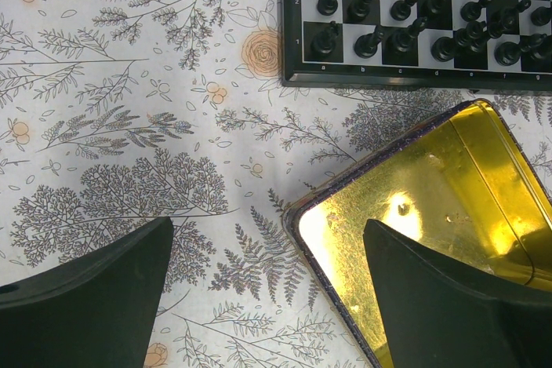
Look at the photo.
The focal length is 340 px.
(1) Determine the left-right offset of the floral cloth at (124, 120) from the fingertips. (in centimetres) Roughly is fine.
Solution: Best guess: 11 centimetres to the left.
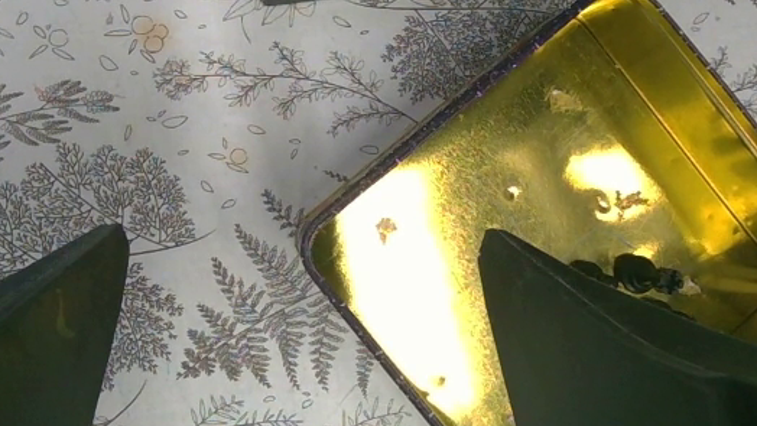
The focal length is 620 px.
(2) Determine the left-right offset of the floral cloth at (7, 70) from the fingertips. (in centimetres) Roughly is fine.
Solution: Best guess: 13 centimetres to the left.
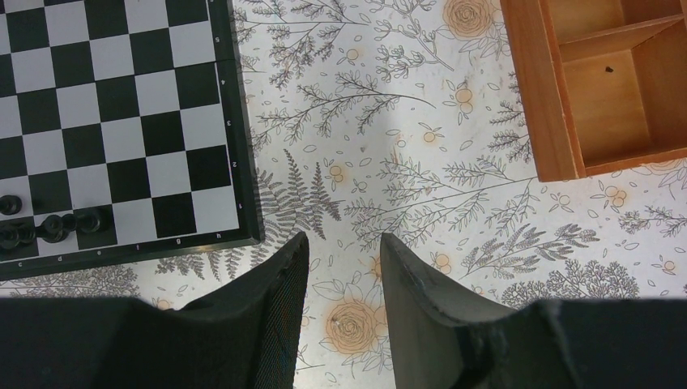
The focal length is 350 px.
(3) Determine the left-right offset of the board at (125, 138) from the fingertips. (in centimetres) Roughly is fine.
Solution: Best guess: 17 centimetres to the left.
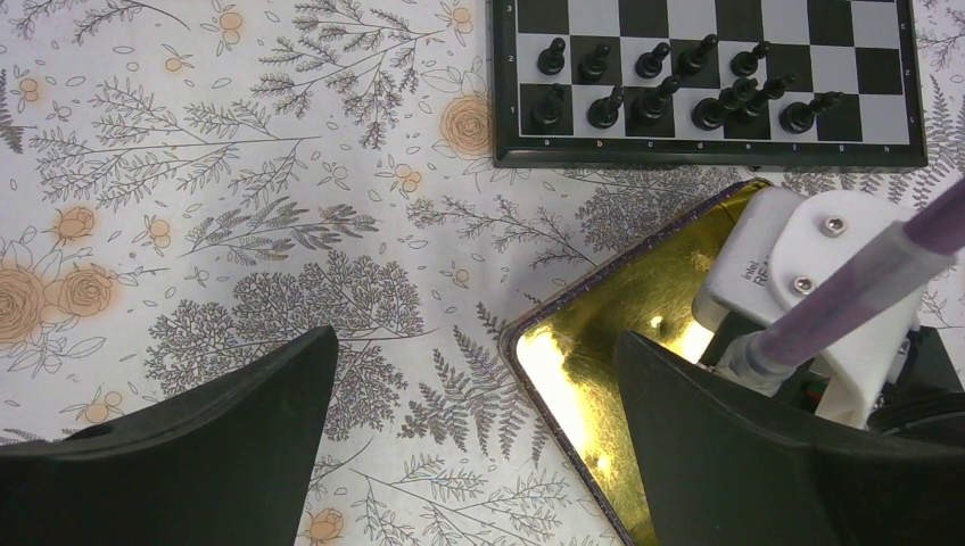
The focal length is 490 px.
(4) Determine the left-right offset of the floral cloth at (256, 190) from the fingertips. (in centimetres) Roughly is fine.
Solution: Best guess: 13 centimetres to the left.
